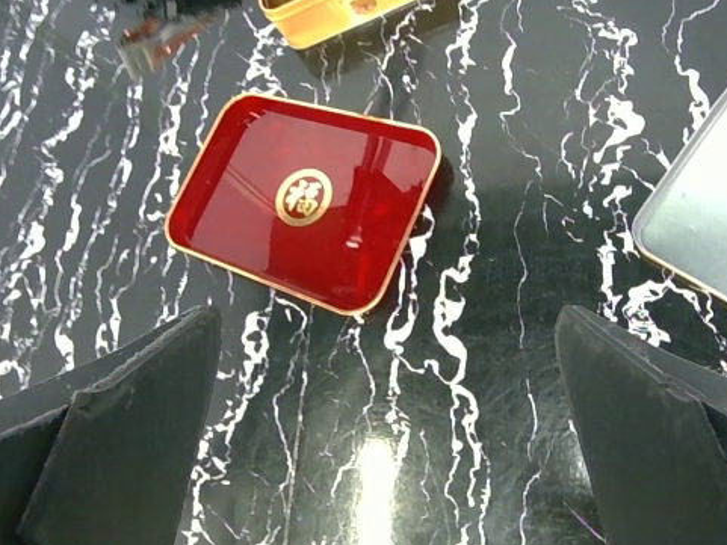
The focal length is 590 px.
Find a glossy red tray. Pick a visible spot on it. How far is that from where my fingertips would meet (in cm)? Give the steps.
Where the fingertips would meet: pixel (386, 322), depth ≈ 14.9 cm
Glossy red tray: pixel (301, 200), depth ≈ 53.3 cm
Ahead = object depth - fingertip depth = 53.3 - 14.9 = 38.4 cm
Right of the fingertips ≈ -8.0 cm
Down from the fingertips ≈ -6.0 cm
Total distance = √(ahead² + right² + down²) = √(38.4² + (-8.0)² + (-6.0)²) = 39.7 cm
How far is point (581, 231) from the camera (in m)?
0.439
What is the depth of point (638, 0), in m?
0.489
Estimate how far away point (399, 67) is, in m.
0.551
